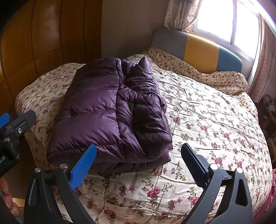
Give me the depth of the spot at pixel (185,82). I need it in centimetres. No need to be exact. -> 51
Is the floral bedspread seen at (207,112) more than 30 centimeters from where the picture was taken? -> yes
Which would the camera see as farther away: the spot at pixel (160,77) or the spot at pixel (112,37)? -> spot at pixel (112,37)
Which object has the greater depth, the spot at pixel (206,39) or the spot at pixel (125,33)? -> spot at pixel (125,33)
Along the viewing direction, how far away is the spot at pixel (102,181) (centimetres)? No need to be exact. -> 16
